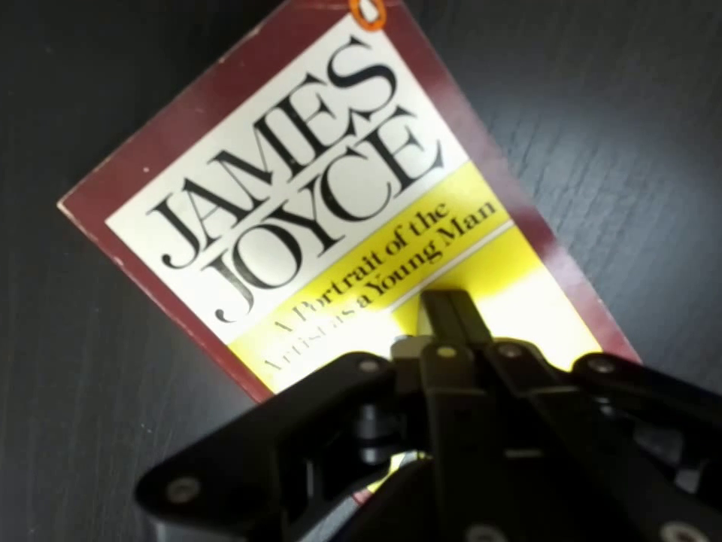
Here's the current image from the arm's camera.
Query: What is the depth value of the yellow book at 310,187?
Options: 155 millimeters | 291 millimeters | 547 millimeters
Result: 155 millimeters
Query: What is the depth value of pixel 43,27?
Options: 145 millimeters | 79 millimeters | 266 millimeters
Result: 145 millimeters
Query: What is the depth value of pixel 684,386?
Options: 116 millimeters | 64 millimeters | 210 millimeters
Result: 116 millimeters
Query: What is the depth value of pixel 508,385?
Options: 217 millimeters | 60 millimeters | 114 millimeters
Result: 114 millimeters
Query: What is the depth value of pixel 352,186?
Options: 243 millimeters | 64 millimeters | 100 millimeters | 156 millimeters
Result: 156 millimeters
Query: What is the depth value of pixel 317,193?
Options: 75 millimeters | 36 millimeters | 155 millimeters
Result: 155 millimeters
